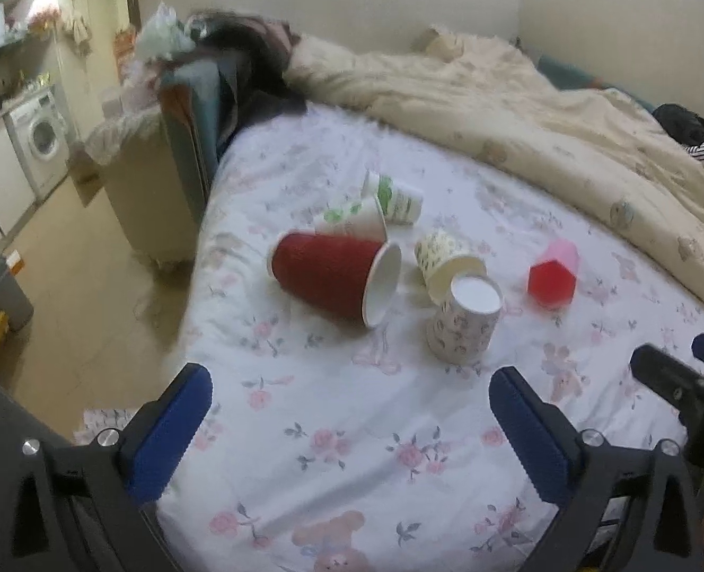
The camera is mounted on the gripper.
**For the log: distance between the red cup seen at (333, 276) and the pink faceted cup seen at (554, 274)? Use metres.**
It comes to 0.258 m.

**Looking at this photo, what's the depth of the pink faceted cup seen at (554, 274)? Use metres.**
It's about 0.333 m away.

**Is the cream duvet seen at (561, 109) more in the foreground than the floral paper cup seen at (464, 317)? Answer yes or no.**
no

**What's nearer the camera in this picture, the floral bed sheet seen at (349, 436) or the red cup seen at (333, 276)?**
Pretty sure it's the floral bed sheet.

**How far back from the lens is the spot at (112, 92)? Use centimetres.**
The spot at (112, 92) sits about 63.7 cm away.

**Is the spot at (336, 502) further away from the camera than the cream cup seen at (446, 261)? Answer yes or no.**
no

